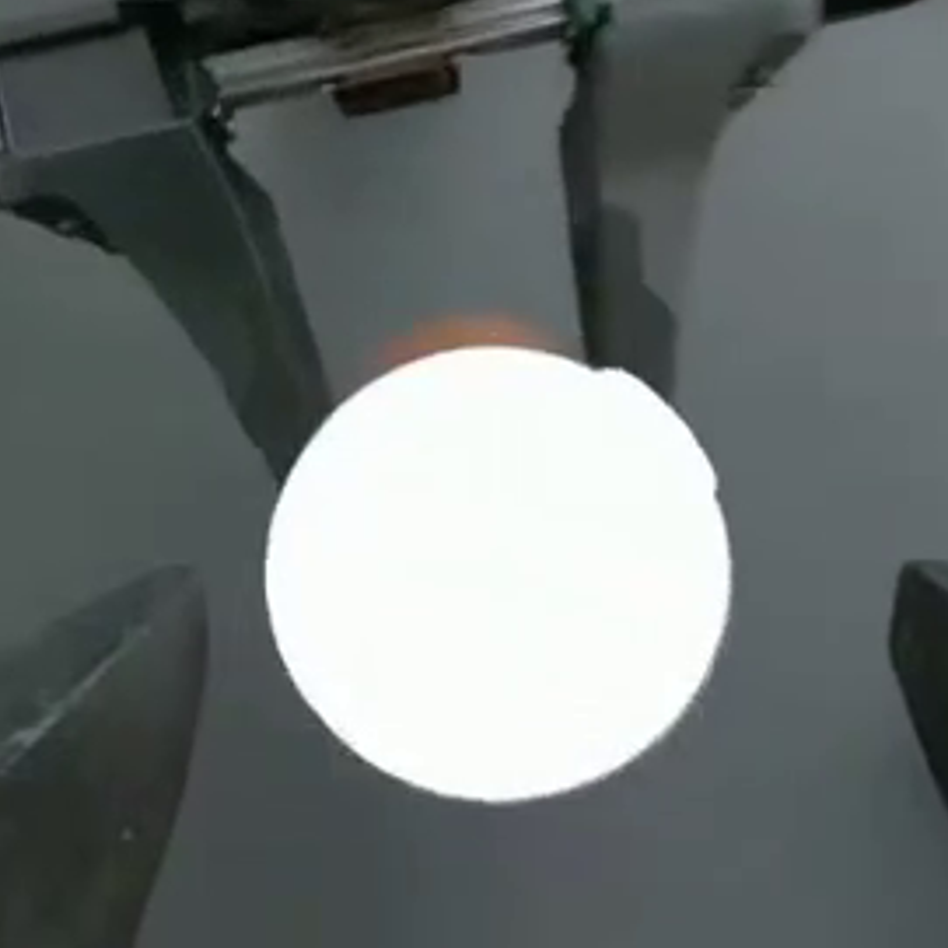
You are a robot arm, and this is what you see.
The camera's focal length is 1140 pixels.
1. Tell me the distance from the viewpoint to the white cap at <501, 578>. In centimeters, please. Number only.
10.4
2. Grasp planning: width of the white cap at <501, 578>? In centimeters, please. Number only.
4.3
